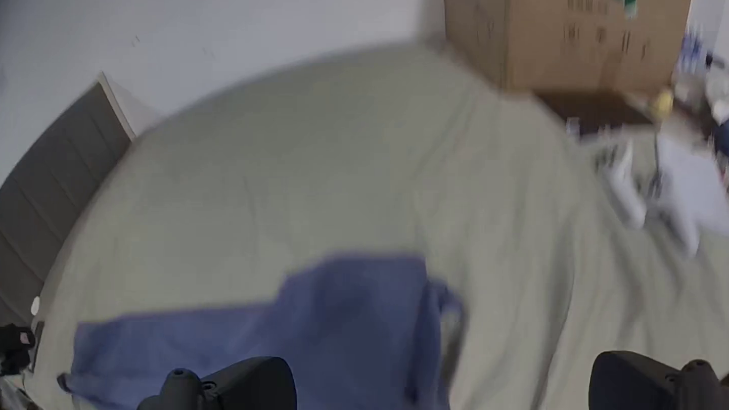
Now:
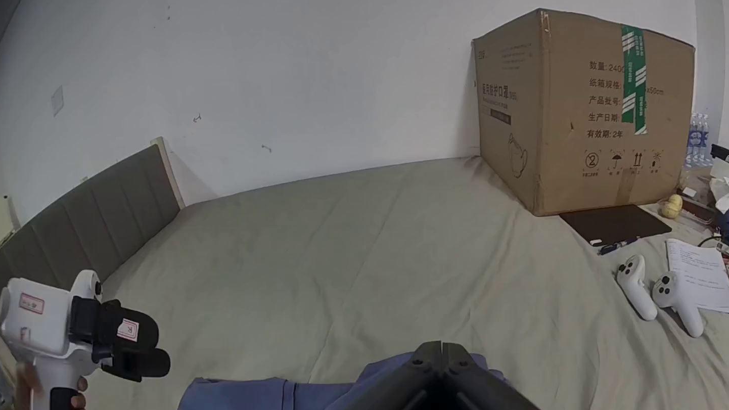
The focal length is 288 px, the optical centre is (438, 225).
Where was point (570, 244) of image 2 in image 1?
[542, 123]
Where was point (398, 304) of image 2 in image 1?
[330, 197]
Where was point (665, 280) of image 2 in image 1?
[655, 180]
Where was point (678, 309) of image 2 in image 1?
[670, 216]
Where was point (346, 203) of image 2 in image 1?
[288, 94]
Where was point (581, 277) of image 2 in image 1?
[554, 162]
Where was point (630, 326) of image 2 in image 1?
[613, 229]
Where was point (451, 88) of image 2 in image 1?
out of view
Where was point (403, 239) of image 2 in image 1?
[344, 122]
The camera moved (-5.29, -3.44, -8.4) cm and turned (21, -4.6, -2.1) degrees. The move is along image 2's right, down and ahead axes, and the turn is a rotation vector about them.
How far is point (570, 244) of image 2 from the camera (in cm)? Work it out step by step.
Same point in image 1: (542, 123)
Lens distortion: too large to triangulate
Estimated depth ≈ 57.5 cm
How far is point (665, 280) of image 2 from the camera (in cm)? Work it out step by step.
Same point in image 1: (655, 180)
Lens distortion: too large to triangulate
Estimated depth ≈ 39.1 cm
